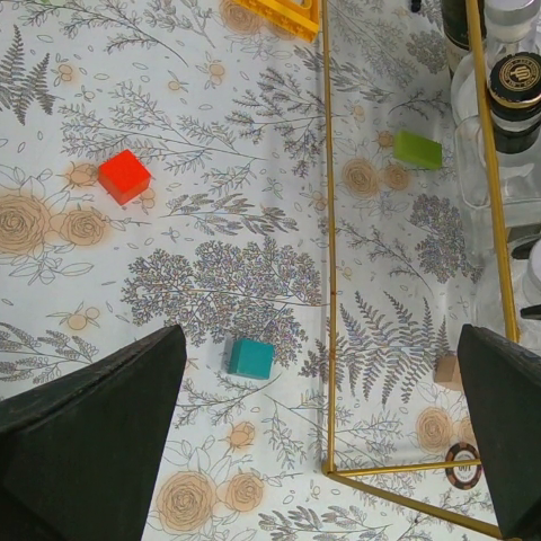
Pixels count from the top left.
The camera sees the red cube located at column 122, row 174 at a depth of 33.6 centimetres.
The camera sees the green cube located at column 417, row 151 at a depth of 48.4 centimetres.
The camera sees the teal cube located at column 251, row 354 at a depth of 34.7 centimetres.
